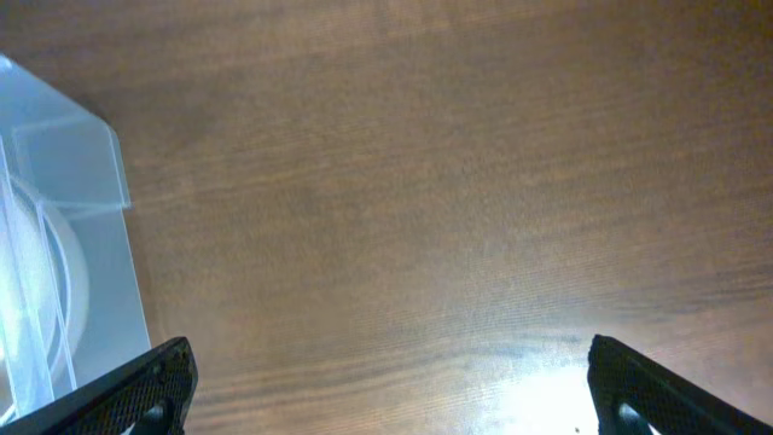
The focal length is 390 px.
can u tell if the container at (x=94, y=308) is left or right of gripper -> left
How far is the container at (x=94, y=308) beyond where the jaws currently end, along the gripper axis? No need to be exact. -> 16 centimetres
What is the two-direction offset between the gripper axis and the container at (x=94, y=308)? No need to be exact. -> 21 centimetres left, 11 centimetres down
